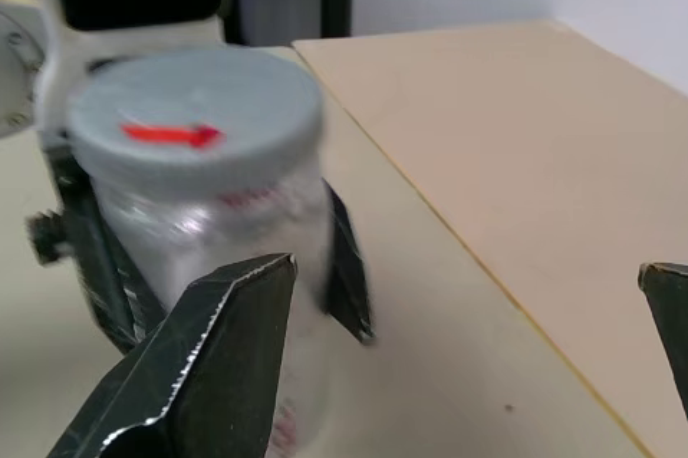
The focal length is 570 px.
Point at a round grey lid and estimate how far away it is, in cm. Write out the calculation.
Pixel: (196, 122)
Opposite edges: (72, 144), (320, 101)
Size in the image = √((320 - 72)² + (144 - 101)²) = 252 px
Physical size ≈ 4.7 cm
Distance = focal length × physical size / size in the image = 570 × 4.7 / 252 = 10.6 cm
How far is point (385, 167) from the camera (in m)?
0.462
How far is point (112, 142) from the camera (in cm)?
10.0
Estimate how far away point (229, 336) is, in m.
0.071
